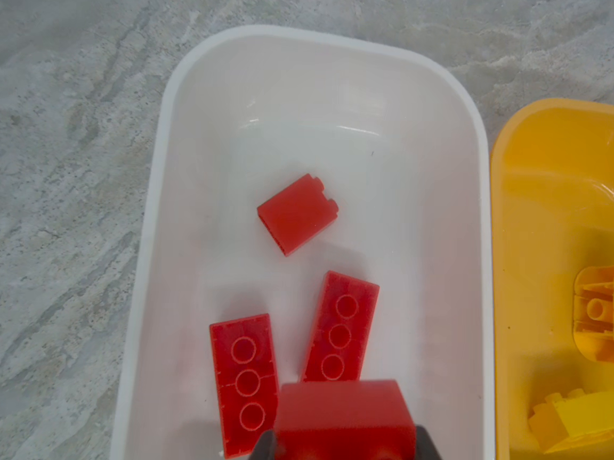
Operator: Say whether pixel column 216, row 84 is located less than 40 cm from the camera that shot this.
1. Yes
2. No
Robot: 1. Yes
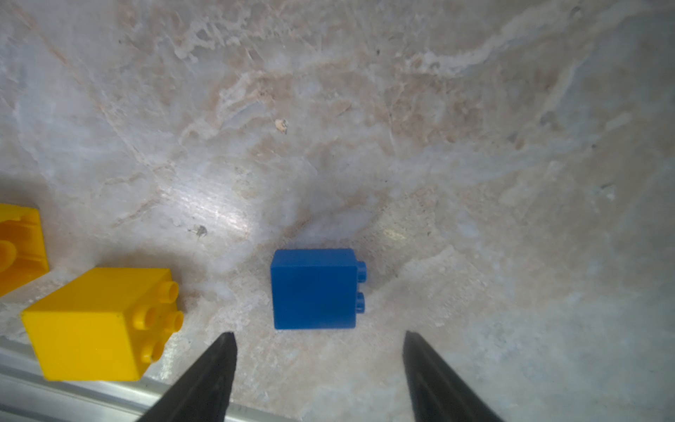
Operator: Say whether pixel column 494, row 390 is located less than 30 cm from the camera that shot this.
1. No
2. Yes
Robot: 2. Yes
